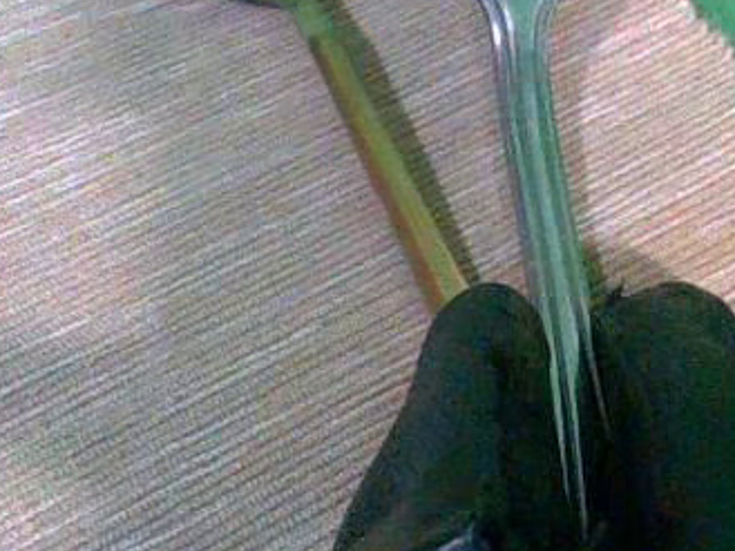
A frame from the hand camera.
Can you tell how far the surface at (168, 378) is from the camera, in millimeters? Roughly 112 mm.
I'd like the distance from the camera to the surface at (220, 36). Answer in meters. Close to 0.134 m.
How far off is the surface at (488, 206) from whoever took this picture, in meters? Maybe 0.118 m.
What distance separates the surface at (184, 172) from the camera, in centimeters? It's 12.5 cm away.
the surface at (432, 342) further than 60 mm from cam Yep.
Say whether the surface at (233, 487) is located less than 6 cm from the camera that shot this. Nope.
